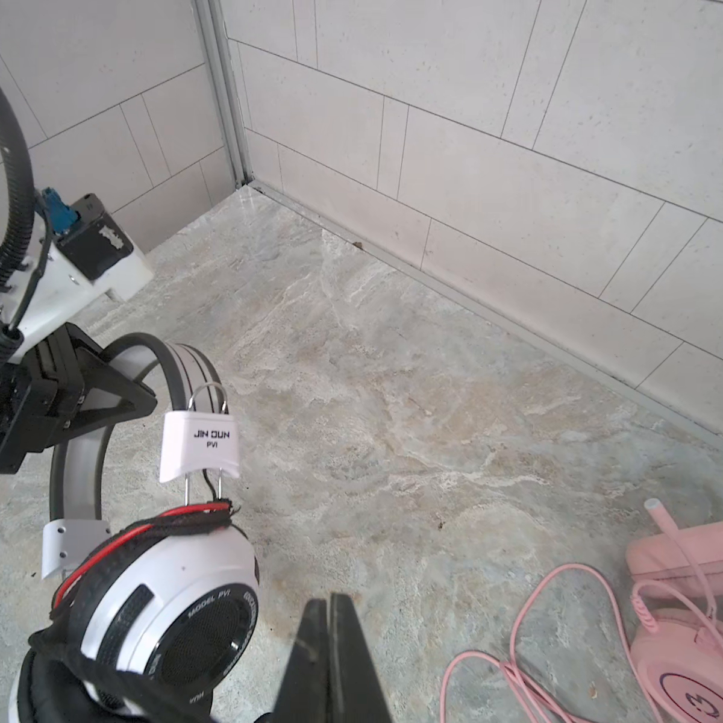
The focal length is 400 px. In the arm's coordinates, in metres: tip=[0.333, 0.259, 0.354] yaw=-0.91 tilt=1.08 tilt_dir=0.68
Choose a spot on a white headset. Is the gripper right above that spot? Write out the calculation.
White headset: pixel (170, 595)
Going straight down, the gripper lands at: (337, 677)
Gap right in the image ~ -0.075 m
Gap up in the image ~ 0.024 m
Image right, in the arm's axes = (cos(yaw), sin(yaw)) = (cos(-0.91), sin(-0.91)) = (0.614, -0.790)
Image up, in the arm's axes = (-sin(yaw), cos(yaw)) = (0.790, 0.614)
Move = gap right * image right + gap up * image up = -0.075 * (0.614, -0.790) + 0.024 * (0.790, 0.614) = (-0.027, 0.074) m
New position = tip + move = (0.333, 0.259) + (-0.027, 0.074) = (0.306, 0.333) m
Length of the move = sqrt((-0.027)**2 + 0.074**2) = 0.079 m
Lined up (within 0.02 m)? 0.079 >= 0.02, so no
